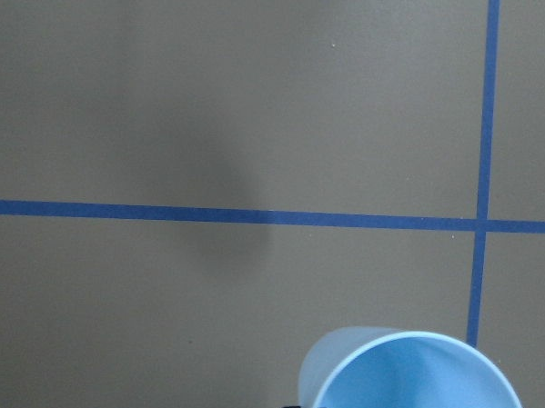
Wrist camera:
1. Is the spot at (33,282) more than 20 cm from where the picture was taken? (yes/no)
Yes
2. distance from camera to the spot at (119,324)? Measure in centimeters. Leave out the unit.
30.7
3. So how far away from us is the spot at (21,95) in this picture? Measure in centimeters. Leave out the unit.
28.8
4. The spot at (399,306) vs the spot at (25,145): is the first one nearer the camera? (yes/no)
No
5. camera to the spot at (57,179) distance pls
Measure in centimeters. Leave out the unit.
29.5
6. Estimate depth: the spot at (234,266). Measure in centimeters. Leave out the unit.
31.7
